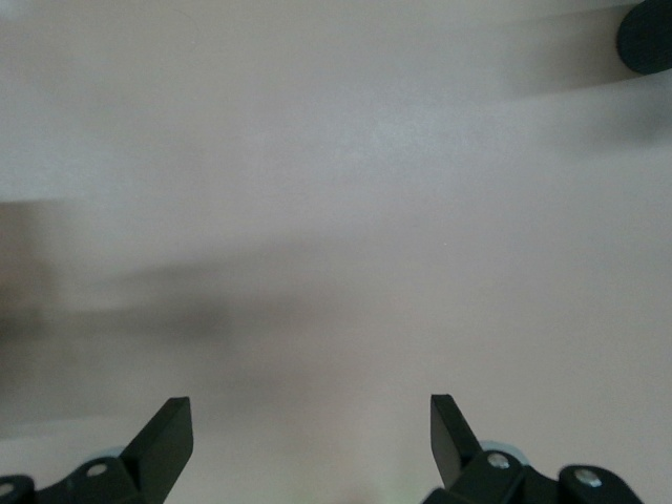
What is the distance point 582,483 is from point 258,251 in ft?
1.791

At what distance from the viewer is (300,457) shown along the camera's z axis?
2.182 feet

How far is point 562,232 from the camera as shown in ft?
1.976

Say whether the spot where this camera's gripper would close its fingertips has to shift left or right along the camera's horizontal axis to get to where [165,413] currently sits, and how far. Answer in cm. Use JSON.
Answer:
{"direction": "left", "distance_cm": 6.2}

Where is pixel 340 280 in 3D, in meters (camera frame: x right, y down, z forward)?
(0.003, 0.041, 0.615)

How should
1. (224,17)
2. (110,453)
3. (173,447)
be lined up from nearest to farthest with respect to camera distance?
(173,447) < (224,17) < (110,453)

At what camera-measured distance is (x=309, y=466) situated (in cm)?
66.8

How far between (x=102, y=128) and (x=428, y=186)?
47.6 cm

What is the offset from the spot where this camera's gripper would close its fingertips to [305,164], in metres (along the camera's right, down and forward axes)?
(-0.038, -0.188, 0.421)

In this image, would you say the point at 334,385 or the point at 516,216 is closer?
the point at 516,216

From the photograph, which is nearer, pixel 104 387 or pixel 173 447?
pixel 173 447

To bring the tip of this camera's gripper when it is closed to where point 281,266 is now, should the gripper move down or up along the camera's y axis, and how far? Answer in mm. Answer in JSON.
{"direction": "up", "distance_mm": 41}

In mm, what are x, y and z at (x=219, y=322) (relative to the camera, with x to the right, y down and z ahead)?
(-183, 107, 626)

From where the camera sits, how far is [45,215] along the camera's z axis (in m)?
0.597

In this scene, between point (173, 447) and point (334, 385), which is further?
point (334, 385)

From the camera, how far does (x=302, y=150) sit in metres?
0.582

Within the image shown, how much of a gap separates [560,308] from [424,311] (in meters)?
0.210

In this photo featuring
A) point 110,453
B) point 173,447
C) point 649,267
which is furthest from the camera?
point 110,453

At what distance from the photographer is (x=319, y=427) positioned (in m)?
0.656

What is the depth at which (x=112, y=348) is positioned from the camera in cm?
63.3

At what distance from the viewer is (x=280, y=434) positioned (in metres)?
0.658

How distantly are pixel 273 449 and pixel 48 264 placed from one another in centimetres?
45.5

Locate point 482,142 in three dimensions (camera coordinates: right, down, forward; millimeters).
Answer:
(206, -160, 580)

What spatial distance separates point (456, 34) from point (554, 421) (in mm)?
614

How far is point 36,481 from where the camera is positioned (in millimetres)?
672

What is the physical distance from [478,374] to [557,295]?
0.172m

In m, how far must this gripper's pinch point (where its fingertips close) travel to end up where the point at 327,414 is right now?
0.528
